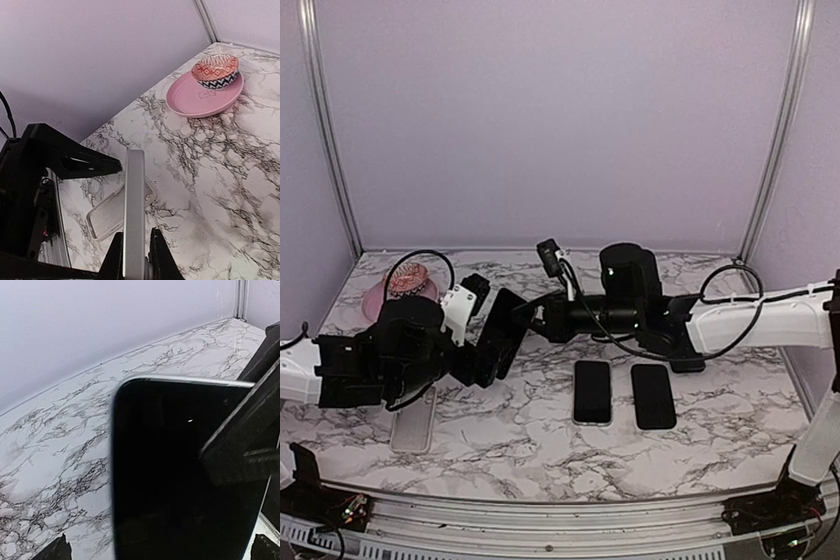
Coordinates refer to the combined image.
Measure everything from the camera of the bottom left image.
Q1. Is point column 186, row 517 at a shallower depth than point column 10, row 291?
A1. yes

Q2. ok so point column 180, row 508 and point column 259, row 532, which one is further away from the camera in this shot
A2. point column 259, row 532

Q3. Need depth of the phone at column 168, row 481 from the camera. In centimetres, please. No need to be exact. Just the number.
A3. 10

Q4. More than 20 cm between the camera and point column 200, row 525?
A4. no

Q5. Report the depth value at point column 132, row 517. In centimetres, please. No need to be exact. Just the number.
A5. 10

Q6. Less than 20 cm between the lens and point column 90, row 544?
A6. no

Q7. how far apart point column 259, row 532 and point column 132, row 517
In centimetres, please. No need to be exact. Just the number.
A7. 23

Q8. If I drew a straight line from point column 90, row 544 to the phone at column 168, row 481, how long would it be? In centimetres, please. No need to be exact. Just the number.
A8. 23

